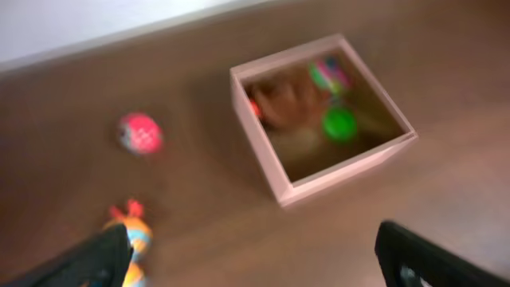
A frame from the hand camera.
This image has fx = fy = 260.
The arm sets a ruler down so it separates the blue-and-orange toy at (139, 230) from the green ball. Which side of the ruler is the blue-and-orange toy on in the image, left or right?
left

To push the green ball toward the blue-and-orange toy, should I put my hand on the right or left side of the green ball, as seen from the camera?
right

